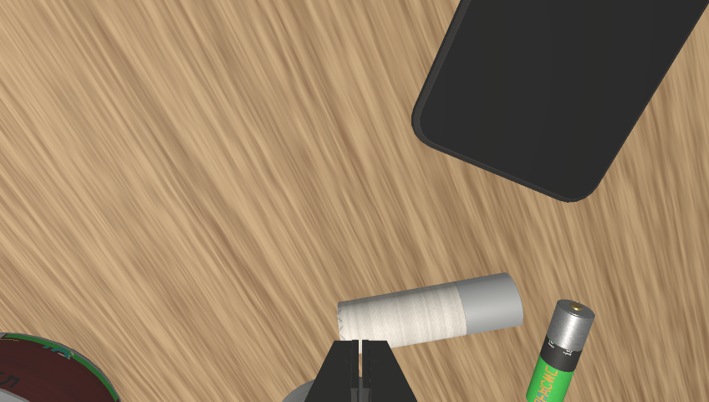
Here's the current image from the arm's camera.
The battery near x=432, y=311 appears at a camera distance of 0.144 metres.
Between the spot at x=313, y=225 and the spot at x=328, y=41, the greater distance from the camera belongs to the spot at x=313, y=225.
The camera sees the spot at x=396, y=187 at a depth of 0.149 metres.
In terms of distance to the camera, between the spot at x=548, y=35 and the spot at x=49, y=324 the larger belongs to the spot at x=49, y=324.
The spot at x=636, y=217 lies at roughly 0.155 metres from the camera.
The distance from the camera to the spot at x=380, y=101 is 0.139 metres.
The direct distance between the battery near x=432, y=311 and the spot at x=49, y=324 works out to 0.162 metres.
